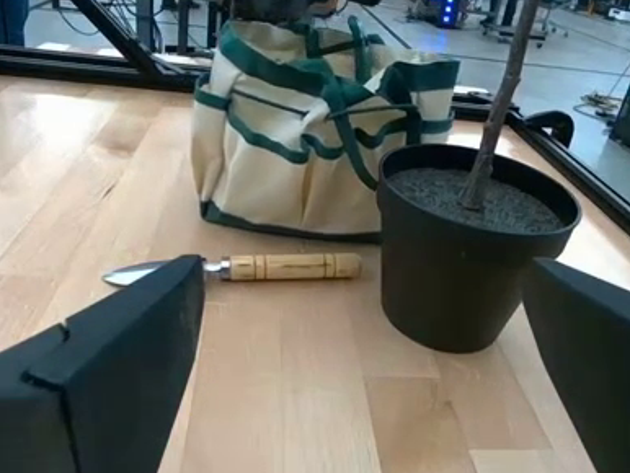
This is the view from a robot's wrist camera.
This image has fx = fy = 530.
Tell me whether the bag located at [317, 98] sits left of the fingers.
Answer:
Yes.
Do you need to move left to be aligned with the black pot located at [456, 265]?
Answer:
No.
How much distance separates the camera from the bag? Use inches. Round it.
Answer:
Looks like 14 in.
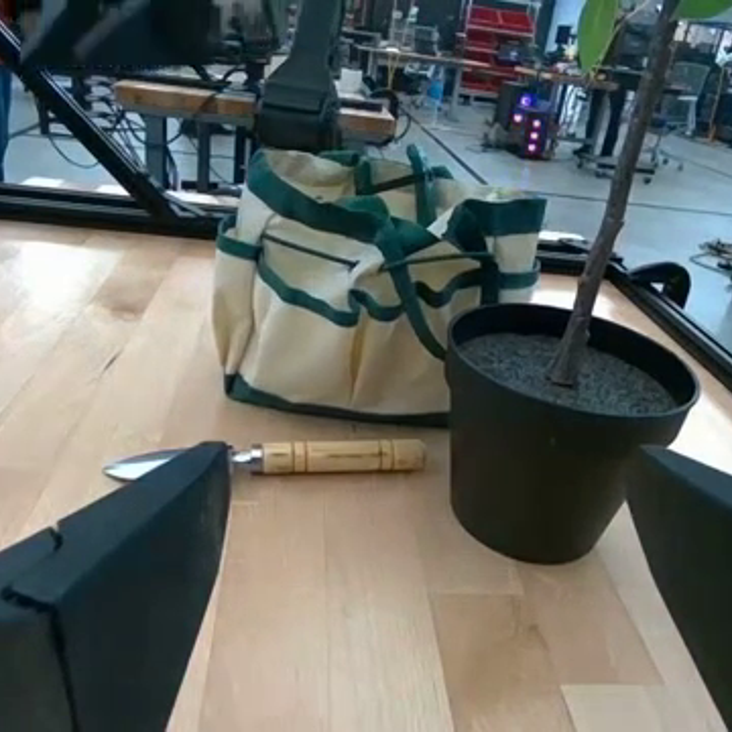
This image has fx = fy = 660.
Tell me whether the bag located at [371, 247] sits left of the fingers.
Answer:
Yes.
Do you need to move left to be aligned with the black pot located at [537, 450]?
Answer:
No.
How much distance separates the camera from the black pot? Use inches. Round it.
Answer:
Looks like 11 in.
